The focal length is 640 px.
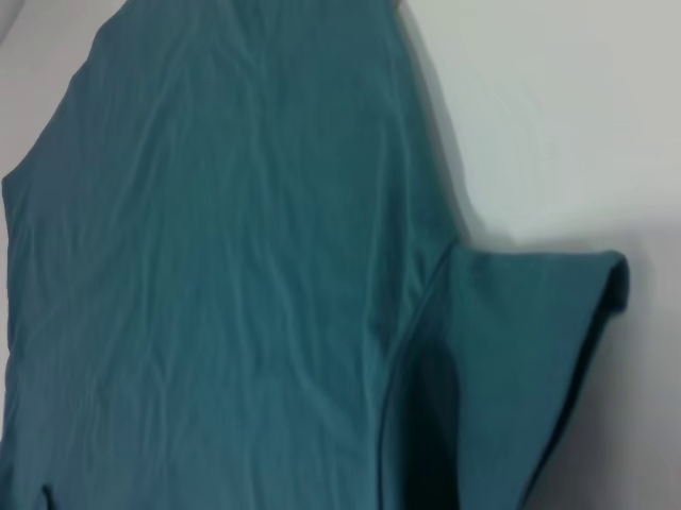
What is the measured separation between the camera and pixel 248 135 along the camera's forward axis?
0.42m

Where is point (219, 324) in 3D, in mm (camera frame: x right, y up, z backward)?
(-77, -41, -390)

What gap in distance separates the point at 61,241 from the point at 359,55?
1.280 ft

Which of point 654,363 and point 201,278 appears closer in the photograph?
point 654,363

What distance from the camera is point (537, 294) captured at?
247 mm

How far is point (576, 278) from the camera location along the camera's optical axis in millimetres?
236

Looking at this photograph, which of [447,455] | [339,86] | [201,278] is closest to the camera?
[447,455]

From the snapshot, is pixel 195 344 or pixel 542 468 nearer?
pixel 542 468

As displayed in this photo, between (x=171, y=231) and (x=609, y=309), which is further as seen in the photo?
(x=171, y=231)

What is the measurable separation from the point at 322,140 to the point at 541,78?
0.13 metres

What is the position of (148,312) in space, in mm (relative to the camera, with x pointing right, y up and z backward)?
(-140, -39, -458)

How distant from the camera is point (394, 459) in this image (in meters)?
0.27

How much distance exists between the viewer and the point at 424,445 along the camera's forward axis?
0.871 ft

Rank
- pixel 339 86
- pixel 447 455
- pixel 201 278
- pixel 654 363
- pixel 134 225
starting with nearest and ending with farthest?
pixel 654 363 < pixel 447 455 < pixel 339 86 < pixel 201 278 < pixel 134 225

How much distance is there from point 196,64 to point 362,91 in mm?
202

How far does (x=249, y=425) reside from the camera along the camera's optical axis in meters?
0.35

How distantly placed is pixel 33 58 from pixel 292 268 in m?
0.65

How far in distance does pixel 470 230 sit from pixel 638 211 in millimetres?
68

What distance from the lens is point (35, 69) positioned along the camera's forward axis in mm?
797

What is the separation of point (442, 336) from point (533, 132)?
91 millimetres

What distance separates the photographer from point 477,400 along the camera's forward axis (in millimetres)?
252

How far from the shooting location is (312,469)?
1.005ft

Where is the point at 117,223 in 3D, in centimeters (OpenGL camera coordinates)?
(-18.7, 2.8, -53.0)
